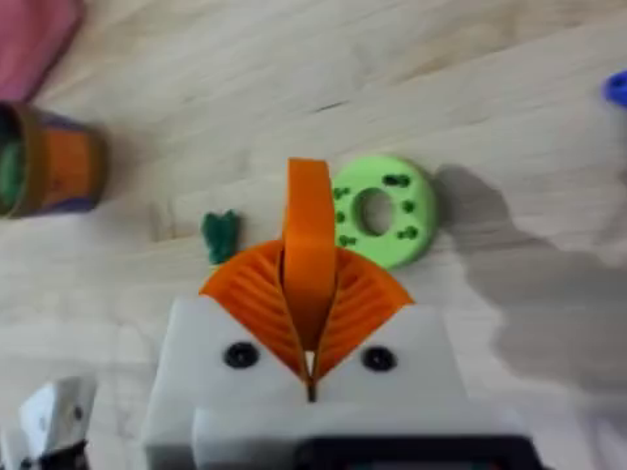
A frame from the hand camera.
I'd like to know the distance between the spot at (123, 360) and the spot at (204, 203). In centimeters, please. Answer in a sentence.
A straight line from the spot at (123, 360) to the spot at (204, 203) would be 22.6 cm long.

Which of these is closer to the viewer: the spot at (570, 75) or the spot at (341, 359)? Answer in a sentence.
Comparing how far the spot at (570, 75) and the spot at (341, 359) are from the camera, the nearer is the spot at (341, 359).

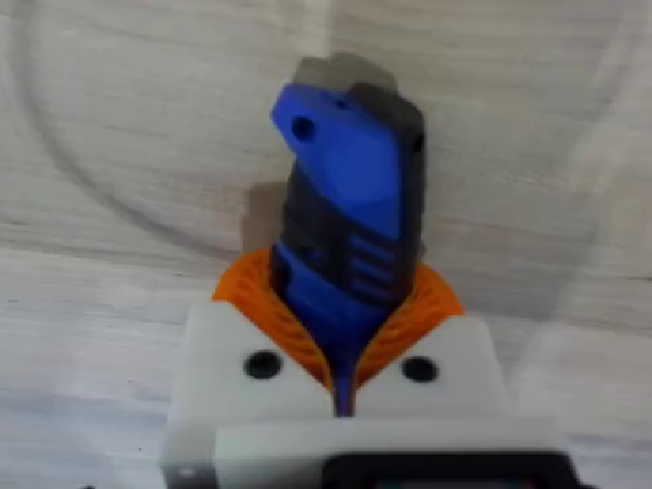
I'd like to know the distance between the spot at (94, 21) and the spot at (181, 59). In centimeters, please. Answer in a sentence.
A straight line from the spot at (94, 21) to the spot at (181, 59) would be 2.7 cm long.

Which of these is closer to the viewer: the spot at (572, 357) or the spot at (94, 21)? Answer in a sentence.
Comparing how far the spot at (572, 357) and the spot at (94, 21) are from the camera, the nearer is the spot at (94, 21).

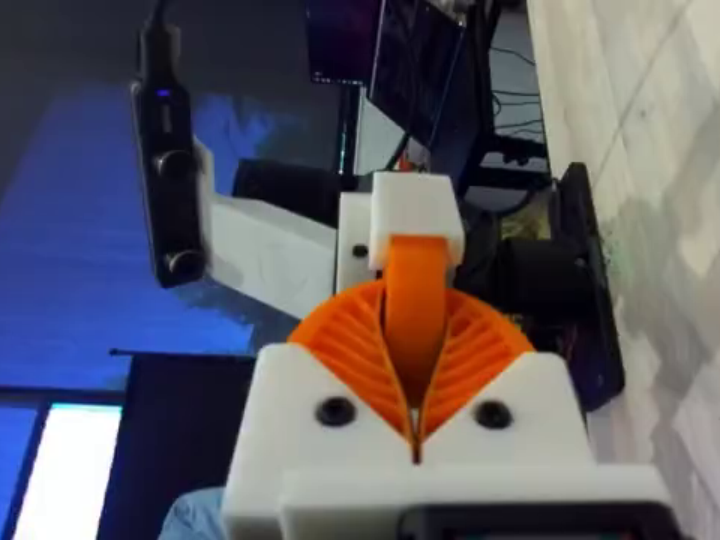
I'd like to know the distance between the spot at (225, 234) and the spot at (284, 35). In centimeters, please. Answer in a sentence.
A straight line from the spot at (225, 234) to the spot at (284, 35) would be 280.6 cm long.

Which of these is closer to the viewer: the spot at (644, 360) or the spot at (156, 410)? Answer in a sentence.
Comparing how far the spot at (644, 360) and the spot at (156, 410) are from the camera, the nearer is the spot at (644, 360).

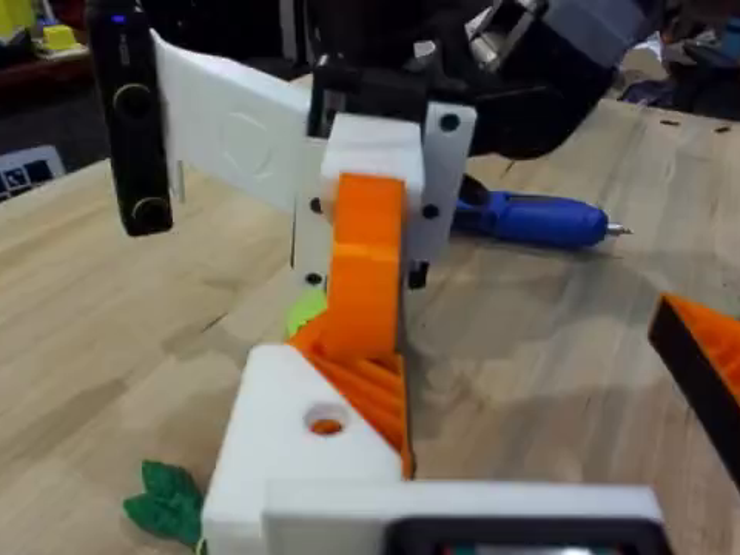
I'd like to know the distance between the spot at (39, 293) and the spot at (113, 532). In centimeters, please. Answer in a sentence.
A straight line from the spot at (39, 293) to the spot at (113, 532) would be 24.8 cm long.

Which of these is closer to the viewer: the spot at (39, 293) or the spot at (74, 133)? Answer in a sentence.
Comparing how far the spot at (39, 293) and the spot at (74, 133) are from the camera, the nearer is the spot at (39, 293).

